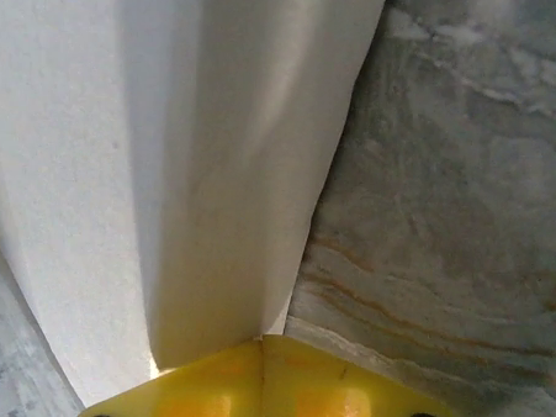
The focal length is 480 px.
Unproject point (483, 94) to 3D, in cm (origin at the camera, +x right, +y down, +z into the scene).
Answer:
(2.3, -1.3, 5.5)

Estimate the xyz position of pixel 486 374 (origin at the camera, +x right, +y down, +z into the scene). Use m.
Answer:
(0.028, 0.023, 0.068)

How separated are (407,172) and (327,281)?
28mm

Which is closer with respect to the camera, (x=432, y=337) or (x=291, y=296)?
(x=432, y=337)

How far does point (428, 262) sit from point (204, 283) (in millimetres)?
34

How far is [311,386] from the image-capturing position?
0.074 meters

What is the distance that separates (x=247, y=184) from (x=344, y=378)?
34 mm

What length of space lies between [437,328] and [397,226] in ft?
0.052

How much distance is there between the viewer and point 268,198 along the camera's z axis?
0.070 meters

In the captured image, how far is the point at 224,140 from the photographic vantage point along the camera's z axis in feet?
0.197

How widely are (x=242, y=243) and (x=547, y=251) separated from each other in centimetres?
4.0

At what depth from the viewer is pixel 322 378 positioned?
76mm

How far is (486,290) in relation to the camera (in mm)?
64

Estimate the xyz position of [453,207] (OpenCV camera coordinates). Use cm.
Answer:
(2.2, 0.0, 6.3)

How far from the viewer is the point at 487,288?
63 millimetres

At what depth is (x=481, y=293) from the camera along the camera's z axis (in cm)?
6.4

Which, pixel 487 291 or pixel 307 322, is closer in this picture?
pixel 487 291

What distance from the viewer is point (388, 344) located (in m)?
0.080

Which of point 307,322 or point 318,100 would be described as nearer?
point 318,100

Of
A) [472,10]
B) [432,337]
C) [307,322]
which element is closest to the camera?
[472,10]

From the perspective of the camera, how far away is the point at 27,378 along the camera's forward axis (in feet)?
1.477

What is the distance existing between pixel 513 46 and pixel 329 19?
20mm

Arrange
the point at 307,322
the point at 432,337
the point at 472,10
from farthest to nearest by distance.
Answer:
the point at 307,322 → the point at 432,337 → the point at 472,10
